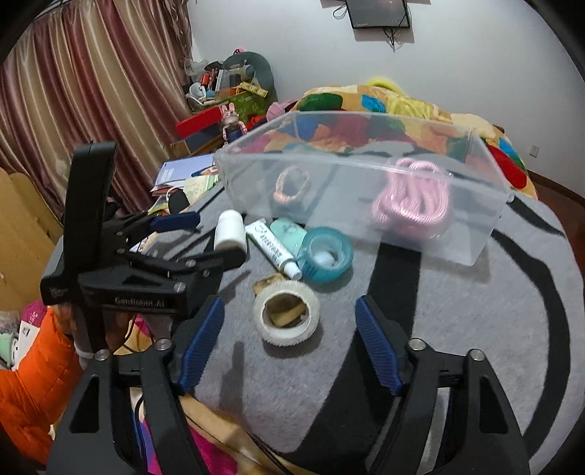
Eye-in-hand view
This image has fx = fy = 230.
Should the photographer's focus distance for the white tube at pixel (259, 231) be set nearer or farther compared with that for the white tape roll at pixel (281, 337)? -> farther
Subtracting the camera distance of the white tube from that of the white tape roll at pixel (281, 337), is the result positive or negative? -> negative
